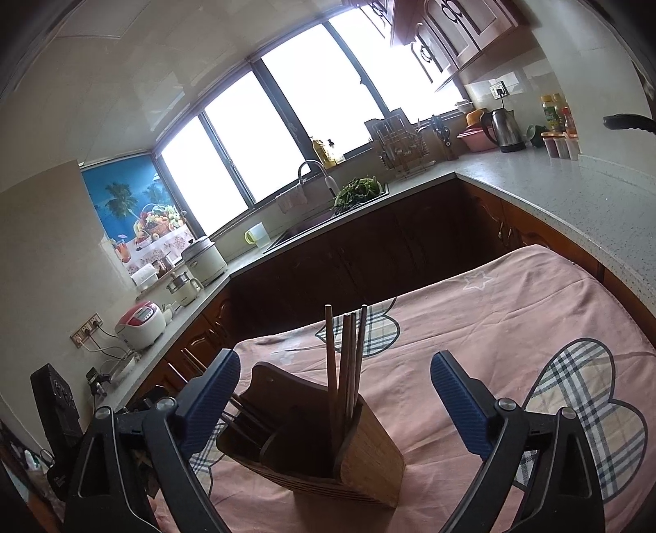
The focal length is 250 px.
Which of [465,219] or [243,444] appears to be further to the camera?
[465,219]

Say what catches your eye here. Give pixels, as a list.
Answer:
- holder (328, 455)

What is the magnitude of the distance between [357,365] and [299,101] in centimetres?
207.8

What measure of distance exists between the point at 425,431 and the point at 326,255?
116.3cm

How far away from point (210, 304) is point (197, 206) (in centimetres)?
138.5

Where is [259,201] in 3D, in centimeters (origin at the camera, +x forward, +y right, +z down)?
(202.9, -63.2, -68.1)

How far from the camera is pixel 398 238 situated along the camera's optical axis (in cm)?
124.1

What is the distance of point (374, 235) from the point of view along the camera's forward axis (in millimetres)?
1256

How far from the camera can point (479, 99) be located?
3.924ft

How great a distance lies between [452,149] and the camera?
129.9cm

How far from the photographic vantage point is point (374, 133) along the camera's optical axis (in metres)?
1.353

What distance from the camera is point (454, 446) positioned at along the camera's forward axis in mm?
210

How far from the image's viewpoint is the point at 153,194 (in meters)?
1.835

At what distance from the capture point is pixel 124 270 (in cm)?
132.0

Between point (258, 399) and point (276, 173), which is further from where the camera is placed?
point (276, 173)

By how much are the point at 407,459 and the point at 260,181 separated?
217.7 cm

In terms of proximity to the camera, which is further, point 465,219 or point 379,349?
point 465,219

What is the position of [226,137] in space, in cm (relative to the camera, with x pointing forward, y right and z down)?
(182.1, -93.9, -126.7)
